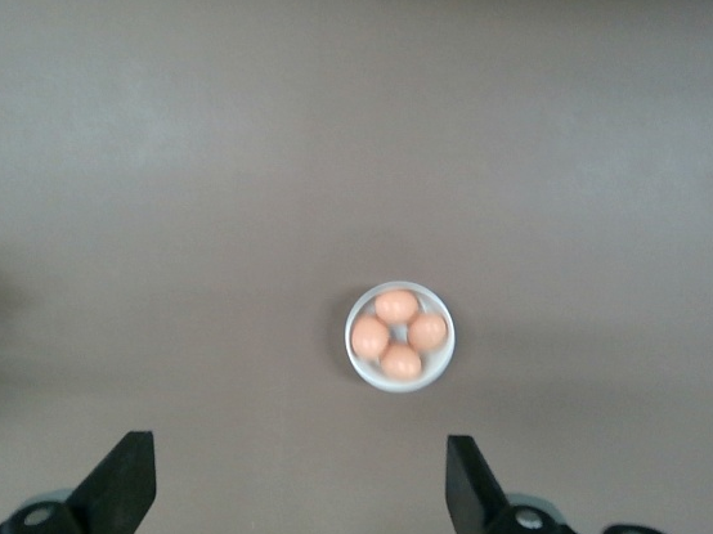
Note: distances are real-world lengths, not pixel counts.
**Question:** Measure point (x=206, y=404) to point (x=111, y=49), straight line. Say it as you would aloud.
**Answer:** seventeen inches

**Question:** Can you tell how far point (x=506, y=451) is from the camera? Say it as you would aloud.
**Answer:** twenty-four inches

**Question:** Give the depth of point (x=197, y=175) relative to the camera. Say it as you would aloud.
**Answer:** twenty-two inches

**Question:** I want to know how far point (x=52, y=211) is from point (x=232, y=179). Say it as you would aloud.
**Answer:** eight inches

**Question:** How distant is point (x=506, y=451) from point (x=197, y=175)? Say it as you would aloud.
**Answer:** nineteen inches

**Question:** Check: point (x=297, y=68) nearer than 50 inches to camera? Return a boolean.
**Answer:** true

